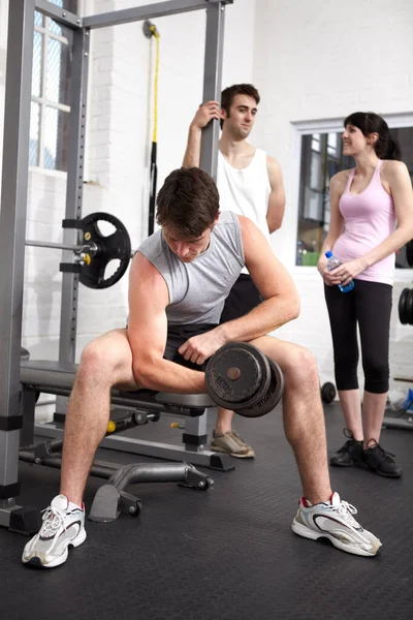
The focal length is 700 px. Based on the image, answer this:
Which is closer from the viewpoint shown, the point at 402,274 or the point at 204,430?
the point at 204,430

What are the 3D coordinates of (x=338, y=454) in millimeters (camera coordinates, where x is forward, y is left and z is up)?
(2787, -528, -577)

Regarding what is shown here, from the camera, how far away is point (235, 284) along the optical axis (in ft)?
8.93

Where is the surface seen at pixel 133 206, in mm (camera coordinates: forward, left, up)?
(3904, 409, 582)

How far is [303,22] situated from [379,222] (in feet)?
8.39

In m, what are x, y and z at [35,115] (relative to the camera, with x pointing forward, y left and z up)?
(3.45, 0.85, 0.97)

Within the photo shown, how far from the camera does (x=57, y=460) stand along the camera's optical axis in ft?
7.79

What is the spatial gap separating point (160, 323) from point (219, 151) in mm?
1308

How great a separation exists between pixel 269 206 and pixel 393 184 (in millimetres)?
546

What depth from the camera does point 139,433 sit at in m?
3.32

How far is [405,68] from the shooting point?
4.40 metres

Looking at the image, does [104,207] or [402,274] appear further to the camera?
[402,274]

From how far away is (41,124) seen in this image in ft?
11.4

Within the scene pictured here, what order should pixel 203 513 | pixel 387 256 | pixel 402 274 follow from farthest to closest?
1. pixel 402 274
2. pixel 387 256
3. pixel 203 513

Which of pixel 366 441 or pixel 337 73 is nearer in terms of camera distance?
pixel 366 441

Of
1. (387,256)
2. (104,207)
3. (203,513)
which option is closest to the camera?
(203,513)

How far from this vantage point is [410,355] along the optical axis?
437 centimetres

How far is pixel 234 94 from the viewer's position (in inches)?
111

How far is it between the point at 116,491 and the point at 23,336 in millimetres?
1378

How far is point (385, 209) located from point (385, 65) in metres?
2.12

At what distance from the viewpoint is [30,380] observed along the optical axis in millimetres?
2381

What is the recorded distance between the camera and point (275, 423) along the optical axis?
3.72 metres

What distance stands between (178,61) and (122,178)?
92 centimetres
